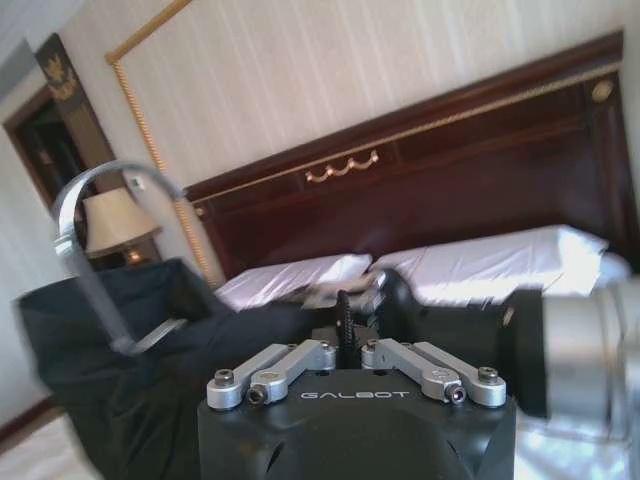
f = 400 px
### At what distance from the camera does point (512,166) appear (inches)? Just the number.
53.2

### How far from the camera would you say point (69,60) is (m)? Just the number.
2.350

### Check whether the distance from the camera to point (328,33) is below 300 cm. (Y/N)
Y

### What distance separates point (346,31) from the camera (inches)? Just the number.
59.1

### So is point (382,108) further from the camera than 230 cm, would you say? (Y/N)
N

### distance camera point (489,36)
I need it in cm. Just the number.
128.4

